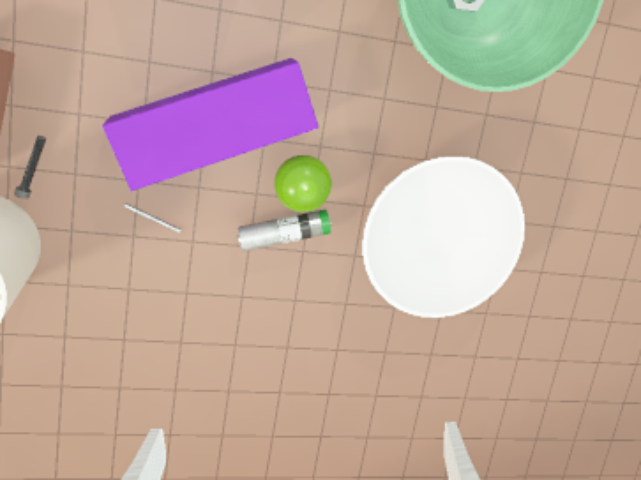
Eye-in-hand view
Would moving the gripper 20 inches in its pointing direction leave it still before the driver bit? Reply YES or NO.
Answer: NO
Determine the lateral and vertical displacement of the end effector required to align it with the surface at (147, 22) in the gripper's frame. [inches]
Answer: Needs 4.5 inches left and 2.8 inches up to point at the surface at (147, 22).
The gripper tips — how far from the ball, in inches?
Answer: The fingertips are 11.3 inches from the ball.
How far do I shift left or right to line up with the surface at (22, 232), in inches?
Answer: Looks like 7.6 inches left.
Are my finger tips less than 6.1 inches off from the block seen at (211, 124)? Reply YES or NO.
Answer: NO
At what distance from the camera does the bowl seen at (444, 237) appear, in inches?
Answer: Approximately 19.5 inches.
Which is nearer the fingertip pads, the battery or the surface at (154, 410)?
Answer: the battery
